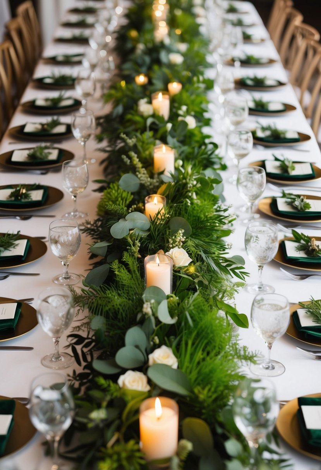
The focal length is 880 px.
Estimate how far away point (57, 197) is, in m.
2.992
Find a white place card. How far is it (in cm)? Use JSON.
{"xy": [25, 152], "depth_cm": 333.7}
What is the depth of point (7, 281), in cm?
250.0
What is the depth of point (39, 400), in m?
1.676
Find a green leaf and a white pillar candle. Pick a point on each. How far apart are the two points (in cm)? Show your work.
Green leaf: at (170, 378), depth ≈ 182.7 cm
White pillar candle: at (158, 428), depth ≈ 169.4 cm
Offset in the image plane ≈ 7.6 cm
Depth offset = 182.7 - 169.4 = 13.3 cm
Total distance = sqrt(offset in the image plane^2 + depth offset^2) = sqrt(7.6^2 + 13.3^2) = 15.3 cm
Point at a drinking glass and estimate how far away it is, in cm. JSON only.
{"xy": [270, 328], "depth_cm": 196.4}
